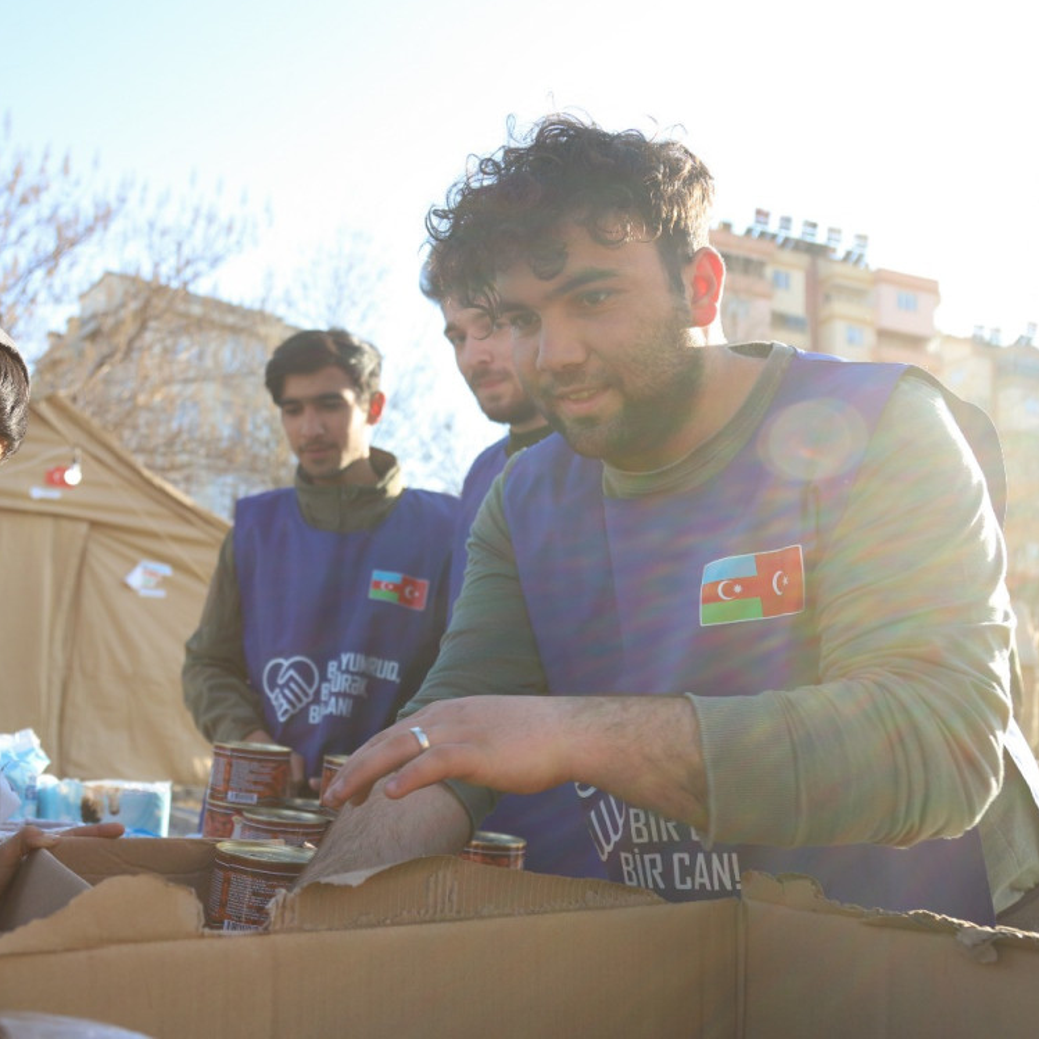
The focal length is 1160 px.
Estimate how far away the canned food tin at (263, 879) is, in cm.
155.2
